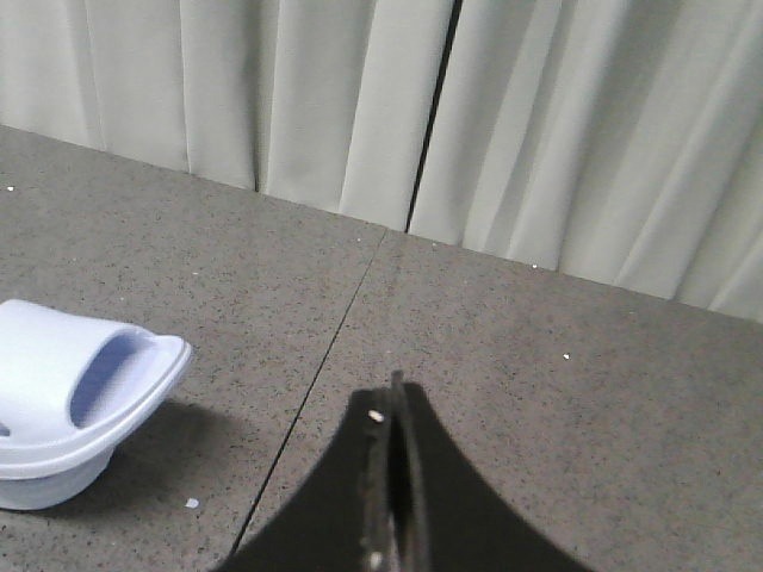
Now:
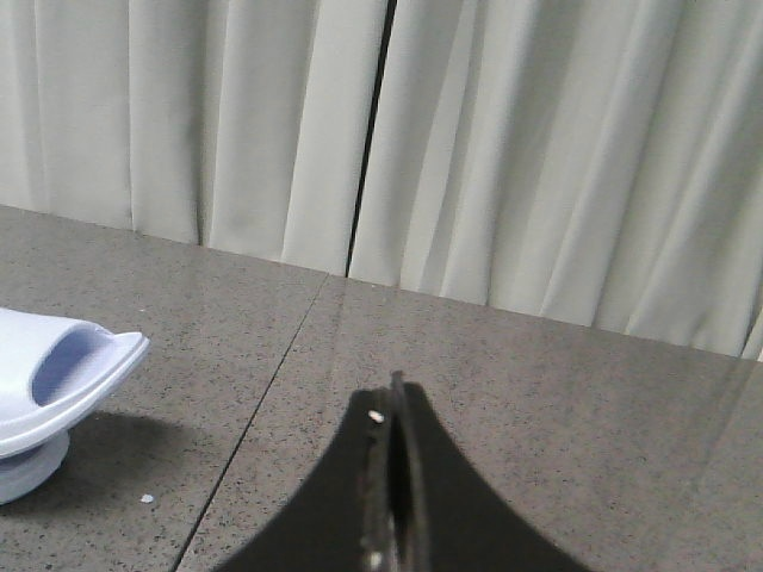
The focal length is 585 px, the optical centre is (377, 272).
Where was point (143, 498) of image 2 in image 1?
[188, 503]
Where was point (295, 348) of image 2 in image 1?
[347, 323]
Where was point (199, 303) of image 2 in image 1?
[253, 264]
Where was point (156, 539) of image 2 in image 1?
[200, 551]
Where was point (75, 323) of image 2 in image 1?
[117, 328]
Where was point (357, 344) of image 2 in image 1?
[413, 319]
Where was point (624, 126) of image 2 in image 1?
[742, 81]
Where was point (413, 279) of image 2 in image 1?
[478, 237]
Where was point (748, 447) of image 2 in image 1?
out of view
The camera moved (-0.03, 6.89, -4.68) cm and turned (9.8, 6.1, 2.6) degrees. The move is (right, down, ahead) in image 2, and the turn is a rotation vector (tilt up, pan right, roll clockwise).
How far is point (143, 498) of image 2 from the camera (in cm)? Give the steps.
In image 1: (188, 503)
Lens distortion: small
With the camera's turn undone = (188, 503) rotated by (-9.8, -6.1, -2.6) degrees = (110, 653)
Parallax in y = 653 - 498 = 155 px
Pixels from centre = 653 - 272 = 381 px
Depth = (focal length * move down - pixels from centre * move ahead) / parallax = (585 * 6.89 - 381 * (-4.68)) / 155 = (4030.65 - (-1783.08)) / 155 = 5813.73 / 155 = 37.5 cm
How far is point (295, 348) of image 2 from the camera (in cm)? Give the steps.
In image 1: (347, 323)
Lens distortion: small
With the camera's turn undone = (347, 323) rotated by (-9.8, -6.1, -2.6) degrees = (287, 430)
Parallax in y = 430 - 348 = 82 px
Pixels from centre = 430 - 272 = 158 px
Depth = (focal length * move down - pixels from centre * move ahead) / parallax = (585 * 6.89 - 158 * (-4.68)) / 82 = (4030.65 - (-739.44)) / 82 = 4770.09 / 82 = 58.2 cm
